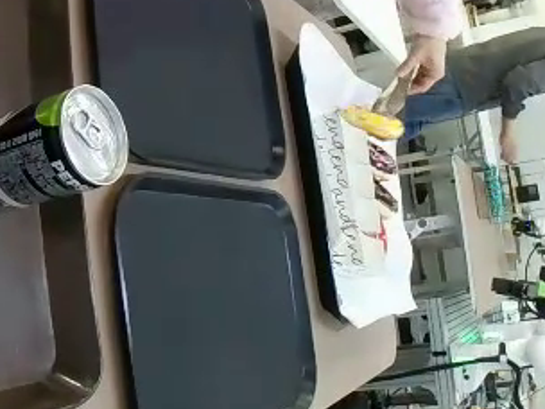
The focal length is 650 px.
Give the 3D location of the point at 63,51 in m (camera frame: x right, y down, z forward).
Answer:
(-0.149, -0.112, 0.444)

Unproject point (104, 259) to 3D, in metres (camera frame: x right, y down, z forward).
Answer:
(-0.128, 0.040, 0.483)

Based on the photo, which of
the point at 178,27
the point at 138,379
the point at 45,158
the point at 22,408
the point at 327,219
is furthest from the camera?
the point at 327,219

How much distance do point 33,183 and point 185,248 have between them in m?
0.274

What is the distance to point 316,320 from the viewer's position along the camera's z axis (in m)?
0.819

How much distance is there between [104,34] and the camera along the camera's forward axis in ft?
1.730

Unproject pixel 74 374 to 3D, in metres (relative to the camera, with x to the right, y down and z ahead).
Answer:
(-0.135, 0.113, 0.415)

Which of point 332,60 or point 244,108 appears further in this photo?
point 332,60

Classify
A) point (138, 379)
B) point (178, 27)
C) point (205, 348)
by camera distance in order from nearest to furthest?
1. point (138, 379)
2. point (205, 348)
3. point (178, 27)

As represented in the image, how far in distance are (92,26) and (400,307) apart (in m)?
0.705

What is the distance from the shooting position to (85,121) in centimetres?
31.5

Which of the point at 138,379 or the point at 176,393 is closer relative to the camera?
the point at 138,379

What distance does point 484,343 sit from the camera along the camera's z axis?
2.435 metres

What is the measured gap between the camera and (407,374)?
8.036 ft

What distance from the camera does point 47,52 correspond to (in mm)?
442

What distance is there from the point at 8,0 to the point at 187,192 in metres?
0.248

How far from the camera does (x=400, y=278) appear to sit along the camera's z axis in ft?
3.469

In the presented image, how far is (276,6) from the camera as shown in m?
0.882

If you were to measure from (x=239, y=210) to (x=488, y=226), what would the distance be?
2213mm

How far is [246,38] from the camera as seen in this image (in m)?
0.771

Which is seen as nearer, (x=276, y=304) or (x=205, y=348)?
(x=205, y=348)

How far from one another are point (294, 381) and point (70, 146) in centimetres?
50.0

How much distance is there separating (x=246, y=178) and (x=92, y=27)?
268 millimetres
